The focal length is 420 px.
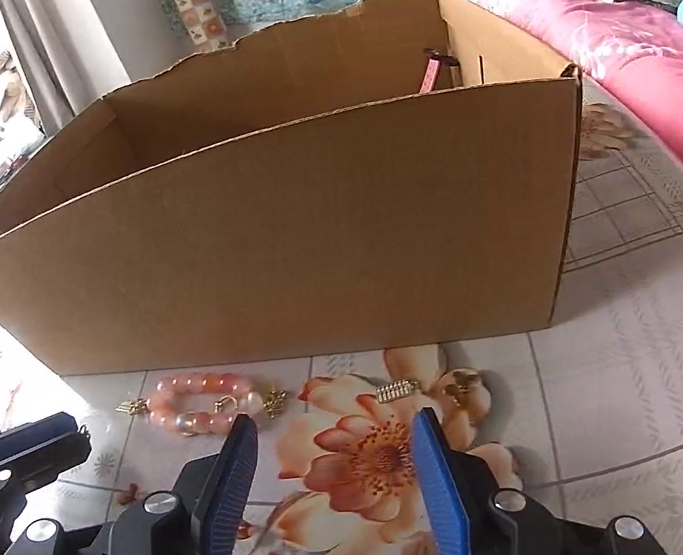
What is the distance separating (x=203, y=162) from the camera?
11.4 centimetres

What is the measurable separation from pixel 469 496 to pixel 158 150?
14.68 inches

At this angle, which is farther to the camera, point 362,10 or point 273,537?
point 362,10

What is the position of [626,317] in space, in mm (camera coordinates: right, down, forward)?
(126, 14, 153)

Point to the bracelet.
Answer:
(201, 400)

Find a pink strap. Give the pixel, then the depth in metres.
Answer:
(432, 73), 0.272 metres

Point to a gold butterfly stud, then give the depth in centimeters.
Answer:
(462,383), 16.4 centimeters

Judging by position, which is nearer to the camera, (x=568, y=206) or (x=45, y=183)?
(x=568, y=206)

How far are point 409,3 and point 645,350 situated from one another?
0.27m

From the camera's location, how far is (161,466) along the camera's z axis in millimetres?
171

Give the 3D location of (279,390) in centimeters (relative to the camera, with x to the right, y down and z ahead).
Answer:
(-2.9, 5.2, 18.6)

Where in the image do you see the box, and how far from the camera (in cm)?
[309, 240], 13.8 cm

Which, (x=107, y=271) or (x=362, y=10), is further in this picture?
(x=362, y=10)

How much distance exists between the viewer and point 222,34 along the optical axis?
1783 millimetres

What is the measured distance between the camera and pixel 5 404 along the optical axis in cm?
22.8

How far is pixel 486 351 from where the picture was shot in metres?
0.17

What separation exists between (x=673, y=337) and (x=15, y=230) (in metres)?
0.28

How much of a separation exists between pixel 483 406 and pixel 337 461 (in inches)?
2.47

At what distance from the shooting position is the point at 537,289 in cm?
15.0

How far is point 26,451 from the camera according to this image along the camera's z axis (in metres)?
0.14

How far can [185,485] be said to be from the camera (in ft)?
0.26
